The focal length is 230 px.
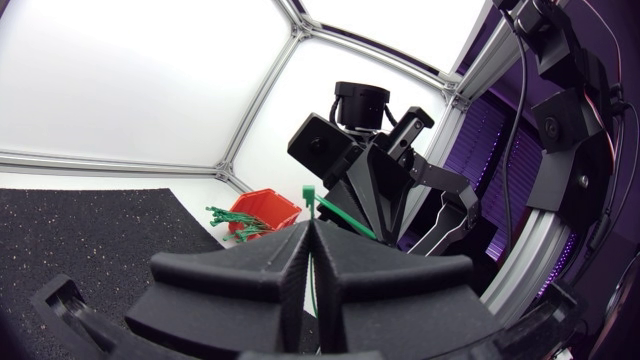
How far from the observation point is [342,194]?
16.4 cm

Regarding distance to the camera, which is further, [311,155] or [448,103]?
[448,103]

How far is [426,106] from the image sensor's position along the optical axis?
747 mm

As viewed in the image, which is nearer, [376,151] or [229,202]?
[376,151]

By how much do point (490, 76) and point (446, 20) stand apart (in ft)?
0.629

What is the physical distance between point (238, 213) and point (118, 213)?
1.080ft

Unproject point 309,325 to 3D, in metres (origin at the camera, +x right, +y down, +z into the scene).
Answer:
(-0.002, 0.351, 0.399)

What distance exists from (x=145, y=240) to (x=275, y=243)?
1.532ft

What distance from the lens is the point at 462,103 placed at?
0.655 m

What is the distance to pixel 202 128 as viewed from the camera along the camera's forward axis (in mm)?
783

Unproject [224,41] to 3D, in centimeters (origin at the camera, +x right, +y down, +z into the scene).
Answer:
(-29.0, -41.0, 64.9)

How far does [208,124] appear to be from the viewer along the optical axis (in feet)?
2.632

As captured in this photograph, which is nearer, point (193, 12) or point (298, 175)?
point (193, 12)

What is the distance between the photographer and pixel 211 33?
1.927 feet

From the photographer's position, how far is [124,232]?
33.7 cm

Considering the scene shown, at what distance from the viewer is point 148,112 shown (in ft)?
1.786

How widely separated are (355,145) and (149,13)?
60.8 cm
